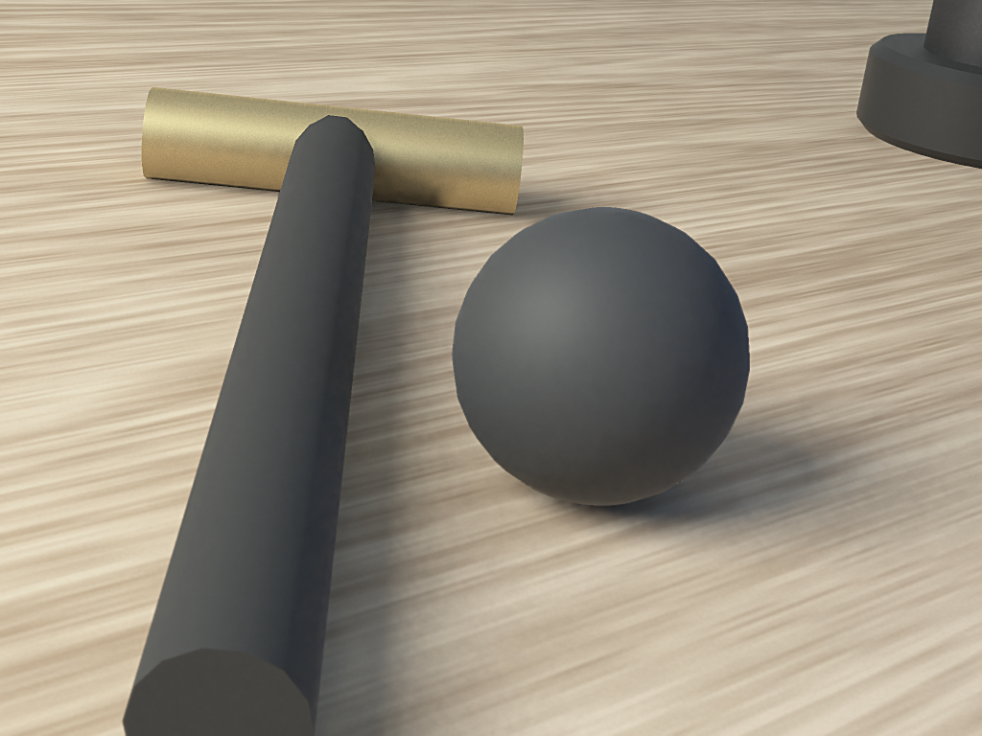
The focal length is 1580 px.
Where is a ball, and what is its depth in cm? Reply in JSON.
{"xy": [600, 356], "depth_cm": 27.5}
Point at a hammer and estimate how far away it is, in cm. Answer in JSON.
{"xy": [285, 392], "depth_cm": 27.8}
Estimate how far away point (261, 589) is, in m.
0.217
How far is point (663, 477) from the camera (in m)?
0.290
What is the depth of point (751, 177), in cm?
55.5
